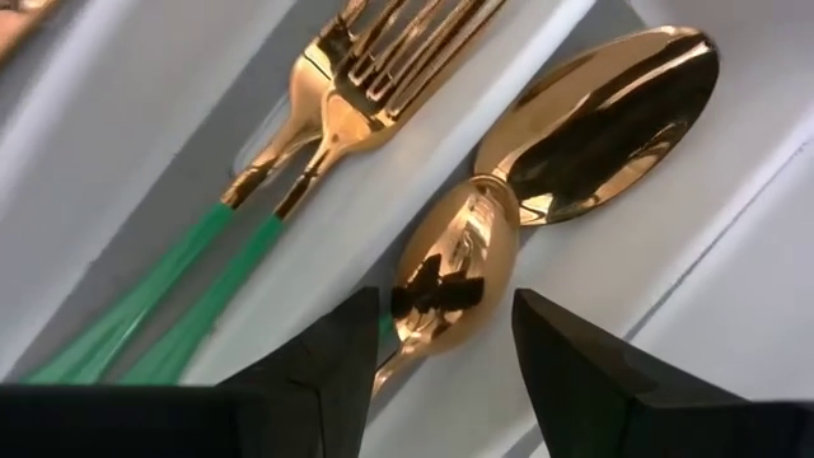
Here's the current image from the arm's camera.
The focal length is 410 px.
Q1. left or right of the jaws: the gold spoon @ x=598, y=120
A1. Should be right.

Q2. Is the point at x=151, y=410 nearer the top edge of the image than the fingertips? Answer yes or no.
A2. No.

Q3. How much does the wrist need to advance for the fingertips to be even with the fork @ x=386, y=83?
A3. The fork @ x=386, y=83: 16 millimetres.

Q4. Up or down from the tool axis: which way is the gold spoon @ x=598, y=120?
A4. The gripper should go up.

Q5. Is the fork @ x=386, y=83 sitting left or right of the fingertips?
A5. From what I can see, left.

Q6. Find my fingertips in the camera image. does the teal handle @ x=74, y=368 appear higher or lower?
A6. In the camera image, the teal handle @ x=74, y=368 appears lower than the fingertips.

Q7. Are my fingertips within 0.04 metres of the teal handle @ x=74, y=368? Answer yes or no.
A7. No.

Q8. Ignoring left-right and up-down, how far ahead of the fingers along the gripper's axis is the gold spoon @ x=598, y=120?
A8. 8 millimetres or so.

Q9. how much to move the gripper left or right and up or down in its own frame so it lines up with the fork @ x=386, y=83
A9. The gripper should go 16 millimetres left and 54 millimetres up.

